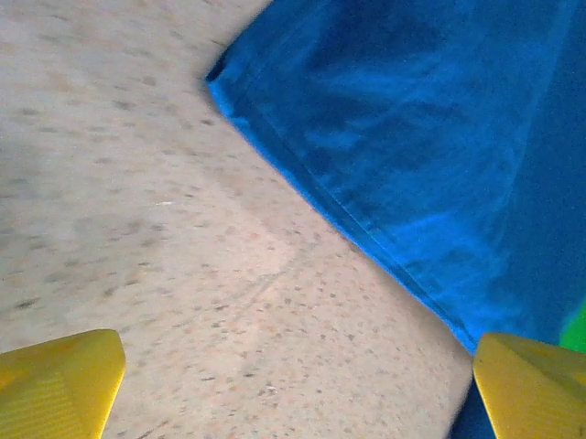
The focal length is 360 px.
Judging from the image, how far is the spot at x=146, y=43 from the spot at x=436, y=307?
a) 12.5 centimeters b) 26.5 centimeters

b)

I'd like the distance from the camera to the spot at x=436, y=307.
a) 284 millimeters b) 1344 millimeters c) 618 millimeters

a)

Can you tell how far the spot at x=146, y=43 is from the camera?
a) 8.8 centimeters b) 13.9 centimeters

b)

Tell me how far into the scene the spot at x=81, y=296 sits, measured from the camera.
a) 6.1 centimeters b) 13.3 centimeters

b)

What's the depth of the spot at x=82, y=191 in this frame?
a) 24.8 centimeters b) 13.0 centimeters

b)

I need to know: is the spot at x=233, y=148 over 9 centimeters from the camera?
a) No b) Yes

b)

